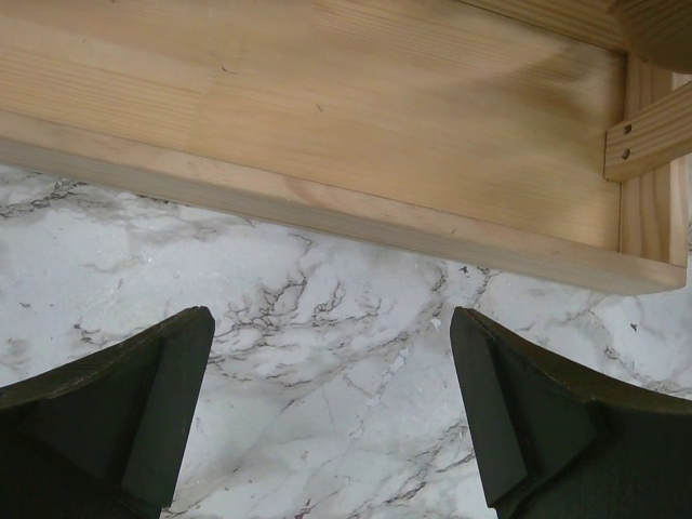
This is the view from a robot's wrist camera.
<question>I'm trying to figure out how much farther back the spot at [333, 77] is than the spot at [253, 444]. Any idea?
A. 2.4 cm
B. 0.6 cm
C. 4.9 cm
D. 1.2 cm</question>
<answer>C.</answer>
<question>Depth reading at the spot at [54, 236]?
A. 14.6 cm
B. 27.0 cm</question>
<answer>B.</answer>
<question>What depth would a depth sensor at the camera report for the spot at [150, 400]?
A. 4.8 cm
B. 10.4 cm</question>
<answer>B.</answer>
<question>How far is the spot at [414, 247] from me, looking through this camera?
A. 30.1 cm
B. 18.0 cm</question>
<answer>A.</answer>
<question>How far is it from the spot at [333, 77] over to the spot at [150, 400]?
A. 28.2 cm
B. 6.1 cm
C. 13.2 cm</question>
<answer>A.</answer>
